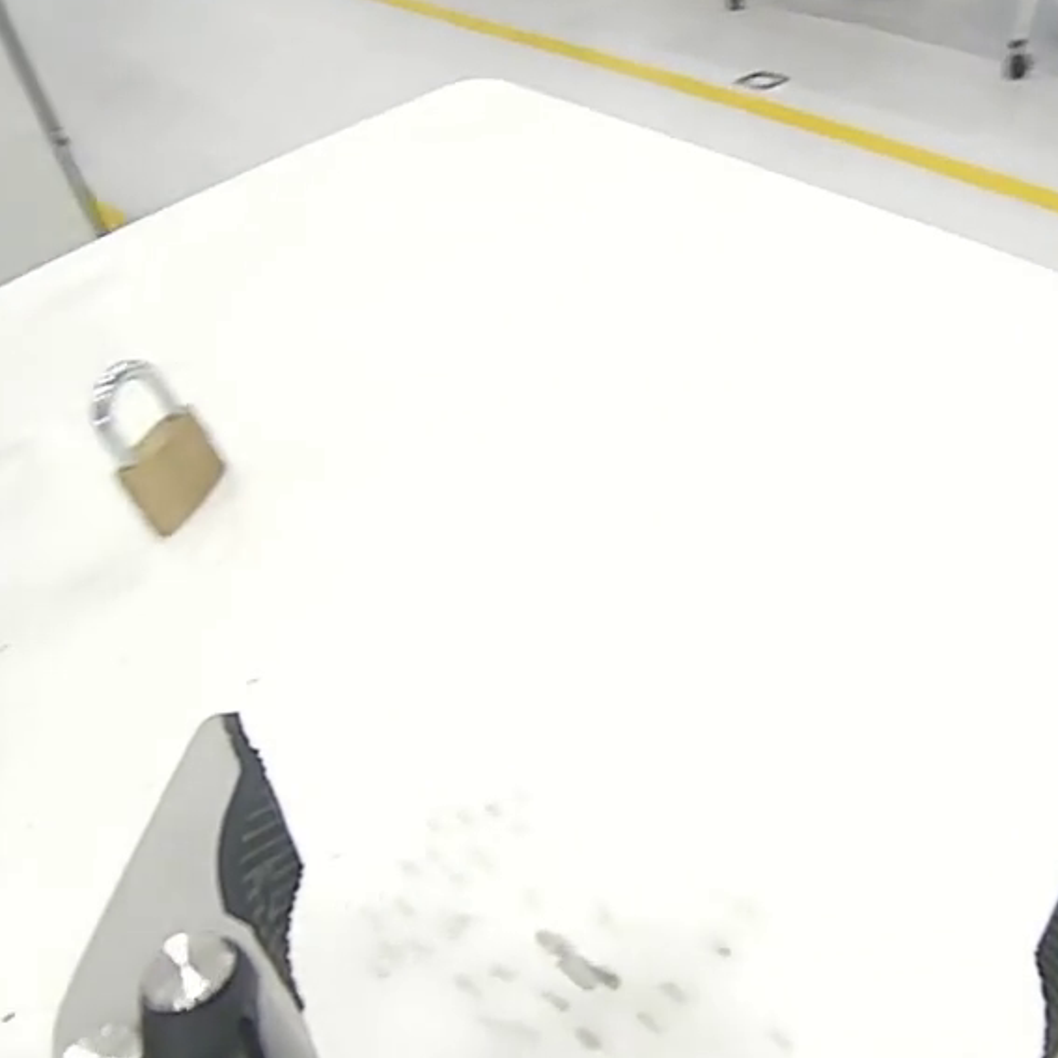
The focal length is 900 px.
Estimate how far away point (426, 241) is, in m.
0.488
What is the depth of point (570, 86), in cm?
252.3
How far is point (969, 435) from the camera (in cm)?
36.2
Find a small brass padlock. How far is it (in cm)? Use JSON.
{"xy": [174, 465], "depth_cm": 35.6}
